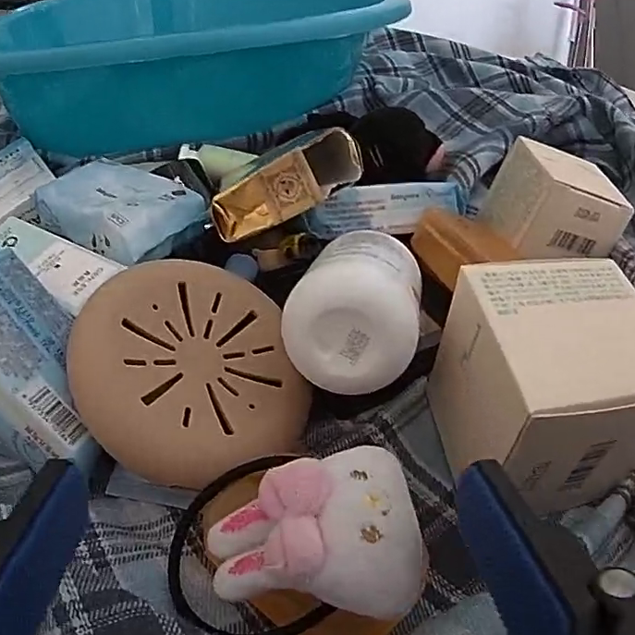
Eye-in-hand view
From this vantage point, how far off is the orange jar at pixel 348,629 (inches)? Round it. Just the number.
5
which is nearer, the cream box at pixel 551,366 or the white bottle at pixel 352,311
cream box
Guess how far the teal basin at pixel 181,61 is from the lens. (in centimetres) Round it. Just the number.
27
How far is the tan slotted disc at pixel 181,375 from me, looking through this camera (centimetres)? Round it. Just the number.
17
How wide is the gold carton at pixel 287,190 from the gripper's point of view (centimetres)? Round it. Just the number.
2
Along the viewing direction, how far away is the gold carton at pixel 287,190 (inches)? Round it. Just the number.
8
